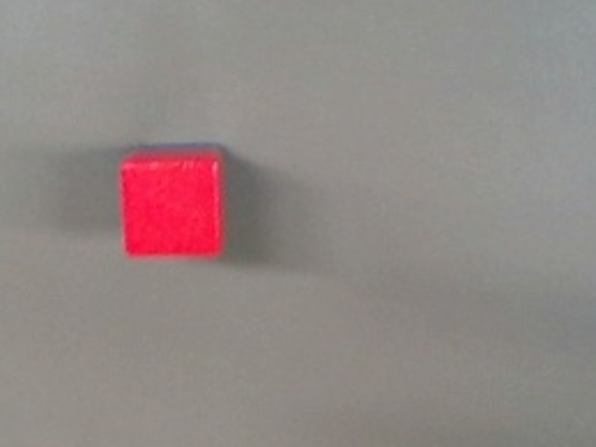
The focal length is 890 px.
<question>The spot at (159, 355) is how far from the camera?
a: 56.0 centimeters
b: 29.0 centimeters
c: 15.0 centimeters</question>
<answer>a</answer>
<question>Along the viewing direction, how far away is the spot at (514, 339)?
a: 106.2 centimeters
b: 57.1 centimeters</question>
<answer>b</answer>
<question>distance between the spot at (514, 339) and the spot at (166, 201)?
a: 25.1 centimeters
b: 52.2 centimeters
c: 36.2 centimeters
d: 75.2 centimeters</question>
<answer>a</answer>
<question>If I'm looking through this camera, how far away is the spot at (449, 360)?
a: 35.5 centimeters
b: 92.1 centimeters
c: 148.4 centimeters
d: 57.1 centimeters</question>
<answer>d</answer>
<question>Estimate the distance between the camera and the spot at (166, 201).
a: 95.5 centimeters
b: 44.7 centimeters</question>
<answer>b</answer>
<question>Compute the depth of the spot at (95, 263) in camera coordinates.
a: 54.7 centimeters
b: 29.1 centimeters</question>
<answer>a</answer>
